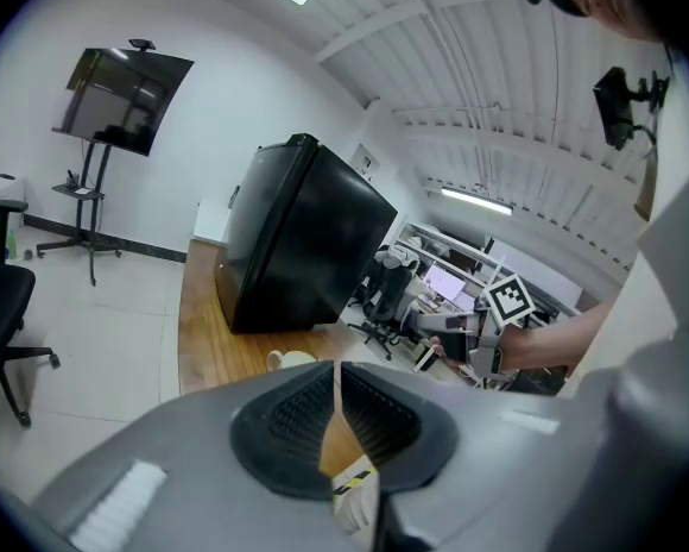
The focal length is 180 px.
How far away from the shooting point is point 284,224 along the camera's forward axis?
343 millimetres

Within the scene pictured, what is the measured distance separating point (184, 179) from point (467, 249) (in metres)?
4.148

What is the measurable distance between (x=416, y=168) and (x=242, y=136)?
303.5 cm

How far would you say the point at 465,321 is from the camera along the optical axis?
0.259 m

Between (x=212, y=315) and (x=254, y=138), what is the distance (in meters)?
1.849

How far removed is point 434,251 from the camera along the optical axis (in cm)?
417.7

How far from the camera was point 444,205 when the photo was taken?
376.7 cm

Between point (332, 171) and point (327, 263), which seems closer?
point (332, 171)

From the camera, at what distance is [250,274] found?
1.167 feet

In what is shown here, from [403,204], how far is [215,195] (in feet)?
10.109

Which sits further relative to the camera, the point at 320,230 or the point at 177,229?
the point at 177,229

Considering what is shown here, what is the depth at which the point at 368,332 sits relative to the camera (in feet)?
7.144

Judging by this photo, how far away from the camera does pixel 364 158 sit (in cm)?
213.3

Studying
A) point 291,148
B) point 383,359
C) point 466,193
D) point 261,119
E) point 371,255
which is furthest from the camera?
point 466,193

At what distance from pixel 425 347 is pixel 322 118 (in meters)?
3.205

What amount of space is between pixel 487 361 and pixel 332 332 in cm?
50.9

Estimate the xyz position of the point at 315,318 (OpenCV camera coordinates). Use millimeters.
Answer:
(-94, 138, 570)

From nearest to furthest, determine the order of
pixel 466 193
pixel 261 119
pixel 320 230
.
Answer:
pixel 320 230 < pixel 261 119 < pixel 466 193

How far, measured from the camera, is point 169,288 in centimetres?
119.1

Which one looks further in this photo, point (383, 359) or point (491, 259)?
point (491, 259)

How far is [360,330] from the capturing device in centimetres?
224.9

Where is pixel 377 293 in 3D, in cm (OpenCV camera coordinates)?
(37.0, 19.4, 200.5)

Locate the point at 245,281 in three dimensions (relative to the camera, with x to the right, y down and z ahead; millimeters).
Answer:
(-216, 12, 358)
